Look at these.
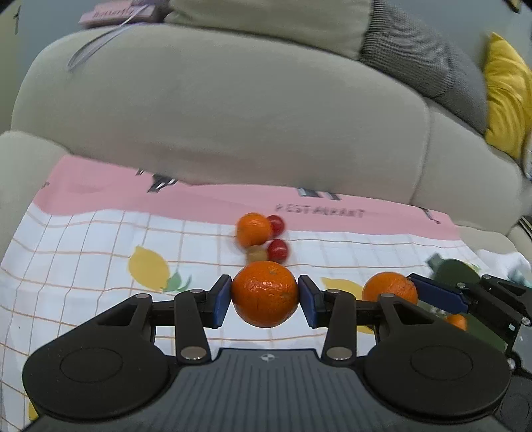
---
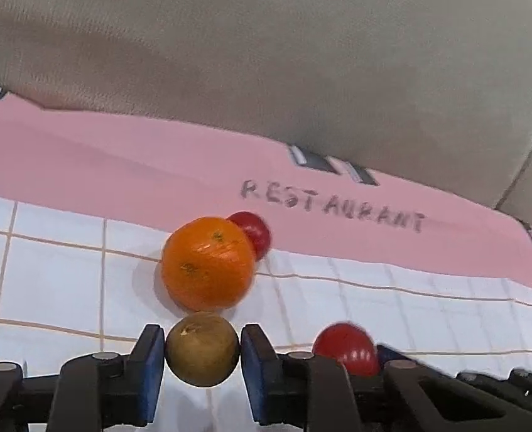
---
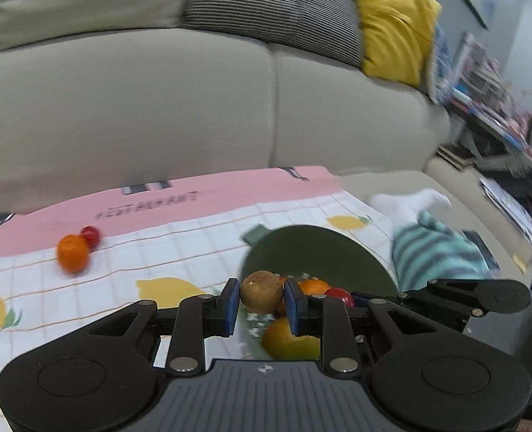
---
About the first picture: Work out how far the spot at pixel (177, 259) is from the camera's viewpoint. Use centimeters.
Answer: About 27.7 centimeters
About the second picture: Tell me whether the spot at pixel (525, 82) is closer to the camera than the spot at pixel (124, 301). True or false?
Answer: False
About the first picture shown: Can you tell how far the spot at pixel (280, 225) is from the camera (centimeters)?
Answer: About 33.7 centimeters
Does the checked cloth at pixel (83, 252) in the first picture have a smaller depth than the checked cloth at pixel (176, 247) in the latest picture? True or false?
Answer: True
